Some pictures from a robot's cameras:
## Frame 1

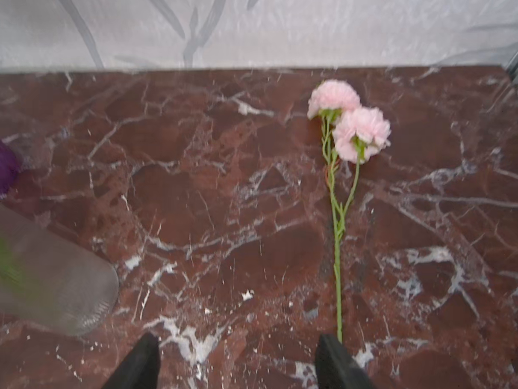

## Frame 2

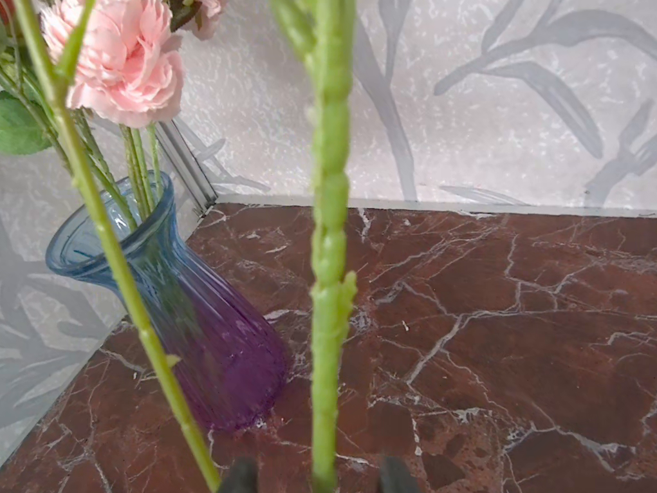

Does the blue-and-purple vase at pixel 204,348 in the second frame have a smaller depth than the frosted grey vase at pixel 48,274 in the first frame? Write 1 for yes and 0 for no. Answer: 0
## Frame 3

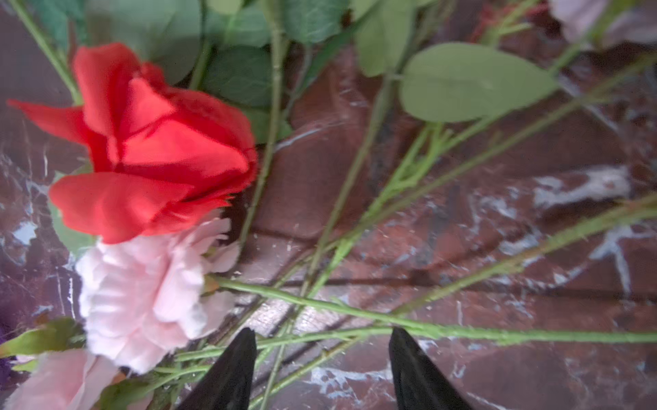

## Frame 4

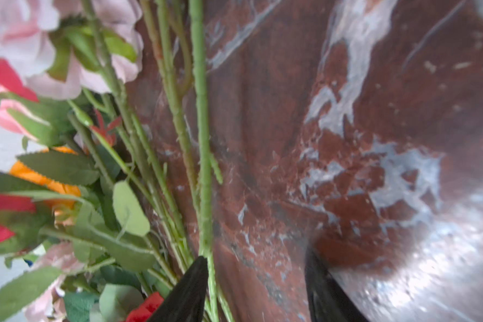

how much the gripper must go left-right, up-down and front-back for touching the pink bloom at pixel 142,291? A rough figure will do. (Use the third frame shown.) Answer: left by 8 centimetres / up by 1 centimetre / forward by 1 centimetre
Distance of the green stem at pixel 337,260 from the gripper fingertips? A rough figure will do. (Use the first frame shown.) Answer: 29 centimetres
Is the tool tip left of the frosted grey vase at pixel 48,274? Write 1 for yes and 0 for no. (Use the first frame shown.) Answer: 0
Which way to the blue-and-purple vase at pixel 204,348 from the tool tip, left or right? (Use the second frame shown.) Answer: left
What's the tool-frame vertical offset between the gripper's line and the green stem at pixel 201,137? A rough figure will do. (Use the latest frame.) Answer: up by 5 centimetres
